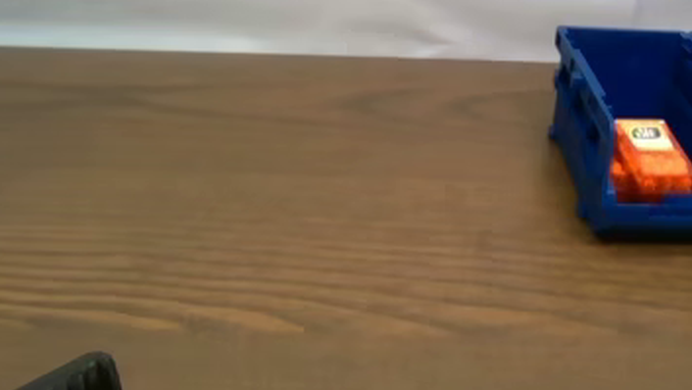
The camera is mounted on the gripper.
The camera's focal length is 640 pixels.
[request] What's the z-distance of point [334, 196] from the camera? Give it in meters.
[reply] From the lens, point [334, 196] is about 0.416 meters away.
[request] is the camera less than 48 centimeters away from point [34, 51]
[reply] no
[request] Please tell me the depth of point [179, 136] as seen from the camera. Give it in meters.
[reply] The depth of point [179, 136] is 0.487 meters.
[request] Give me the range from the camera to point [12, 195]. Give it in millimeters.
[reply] Point [12, 195] sits 428 millimeters from the camera.
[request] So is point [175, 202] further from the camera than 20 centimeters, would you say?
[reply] yes
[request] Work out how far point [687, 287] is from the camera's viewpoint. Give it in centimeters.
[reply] From the lens, point [687, 287] is about 33.7 centimeters away.
